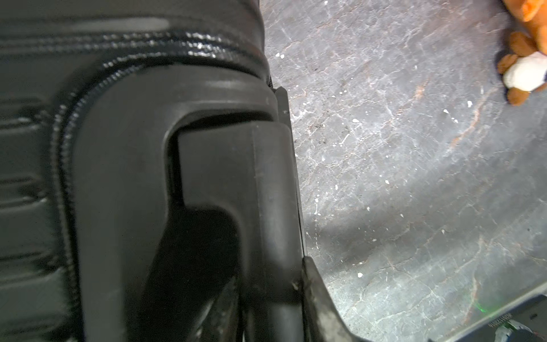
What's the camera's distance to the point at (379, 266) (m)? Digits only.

0.303

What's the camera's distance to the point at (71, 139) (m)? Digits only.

0.063

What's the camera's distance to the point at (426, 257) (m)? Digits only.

0.312

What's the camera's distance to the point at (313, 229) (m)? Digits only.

0.291

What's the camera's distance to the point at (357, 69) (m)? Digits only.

0.300

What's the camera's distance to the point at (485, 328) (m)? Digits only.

0.318

